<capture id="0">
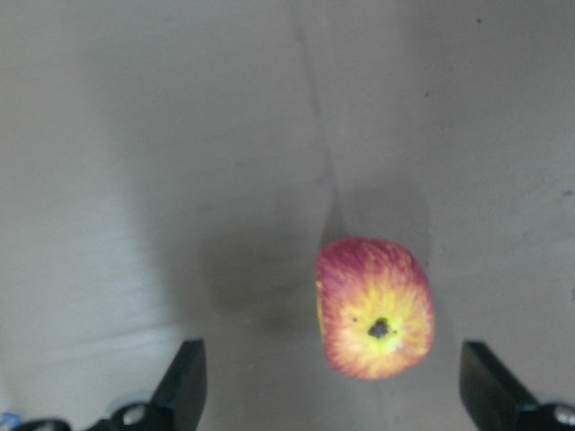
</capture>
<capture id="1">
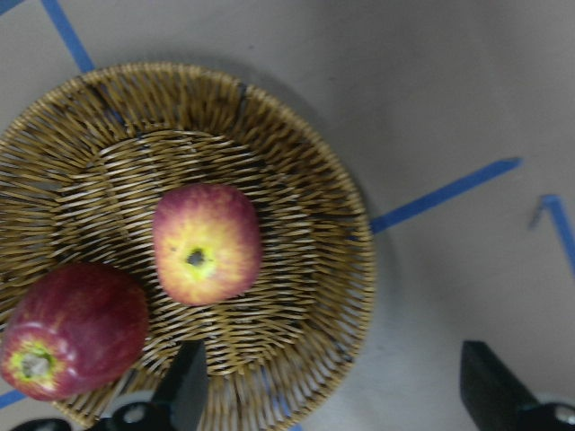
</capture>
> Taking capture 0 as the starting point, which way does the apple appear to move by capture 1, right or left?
Left
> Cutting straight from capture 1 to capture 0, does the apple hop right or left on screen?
Right
